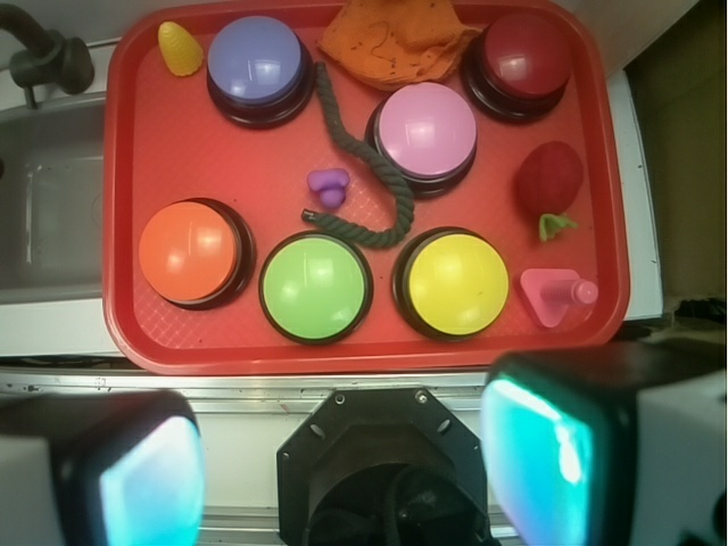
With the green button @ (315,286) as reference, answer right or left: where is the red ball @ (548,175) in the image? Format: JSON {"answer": "right"}
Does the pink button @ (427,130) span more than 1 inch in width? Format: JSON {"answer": true}
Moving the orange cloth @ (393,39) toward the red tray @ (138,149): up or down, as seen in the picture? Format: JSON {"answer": "down"}
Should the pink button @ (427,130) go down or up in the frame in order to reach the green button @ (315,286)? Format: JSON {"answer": "down"}
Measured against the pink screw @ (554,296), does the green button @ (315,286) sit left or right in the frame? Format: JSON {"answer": "left"}
